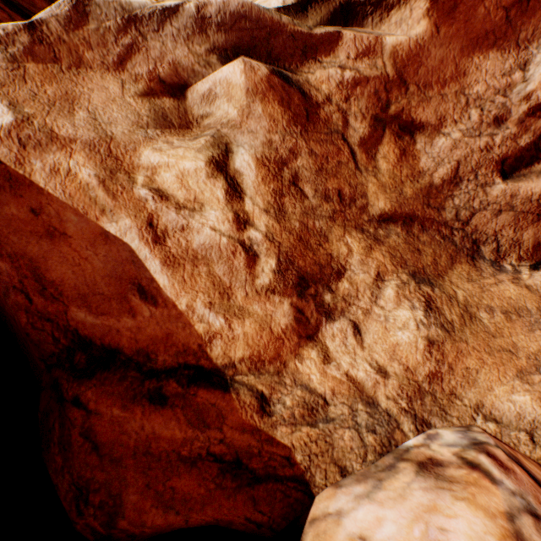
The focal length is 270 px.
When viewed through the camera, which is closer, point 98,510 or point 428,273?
point 98,510

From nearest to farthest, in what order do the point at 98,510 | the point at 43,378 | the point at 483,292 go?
the point at 98,510 → the point at 43,378 → the point at 483,292

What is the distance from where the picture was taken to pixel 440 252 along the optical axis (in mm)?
5688

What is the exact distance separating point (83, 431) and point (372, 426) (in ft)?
14.4

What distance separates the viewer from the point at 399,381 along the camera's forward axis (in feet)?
16.0

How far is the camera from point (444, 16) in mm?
4605

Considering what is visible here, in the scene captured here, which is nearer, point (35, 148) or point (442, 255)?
point (35, 148)

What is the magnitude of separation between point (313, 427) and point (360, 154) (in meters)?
4.93

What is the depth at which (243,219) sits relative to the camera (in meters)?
4.43

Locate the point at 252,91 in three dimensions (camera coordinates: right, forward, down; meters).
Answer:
(-0.30, 4.43, -2.93)

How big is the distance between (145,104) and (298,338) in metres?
4.86

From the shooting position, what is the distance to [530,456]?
5.02m

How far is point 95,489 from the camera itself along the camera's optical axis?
135 inches

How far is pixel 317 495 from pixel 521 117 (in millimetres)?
7595

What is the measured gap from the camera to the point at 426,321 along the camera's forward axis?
4992mm

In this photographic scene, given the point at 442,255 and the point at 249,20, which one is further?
the point at 442,255

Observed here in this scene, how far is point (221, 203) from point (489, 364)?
19.1 ft

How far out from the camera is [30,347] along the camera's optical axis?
4109mm

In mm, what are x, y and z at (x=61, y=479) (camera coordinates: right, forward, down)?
(-2716, 3512, 2716)

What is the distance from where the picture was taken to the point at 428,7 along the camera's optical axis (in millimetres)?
4543

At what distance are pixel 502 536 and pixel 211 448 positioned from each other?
3695mm

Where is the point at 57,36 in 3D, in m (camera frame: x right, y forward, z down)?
(-3.42, 4.36, -3.76)

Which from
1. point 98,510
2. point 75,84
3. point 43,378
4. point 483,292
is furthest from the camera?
point 483,292
